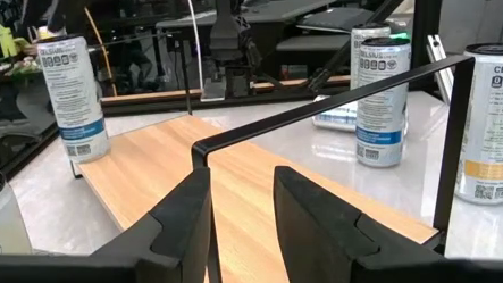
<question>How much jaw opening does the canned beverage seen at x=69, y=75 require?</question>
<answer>I'd estimate 5.7 cm.</answer>
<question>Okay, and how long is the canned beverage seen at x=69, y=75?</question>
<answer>Somewhere around 15.4 cm.</answer>
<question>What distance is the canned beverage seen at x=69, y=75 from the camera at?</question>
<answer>I'd estimate 43.4 cm.</answer>
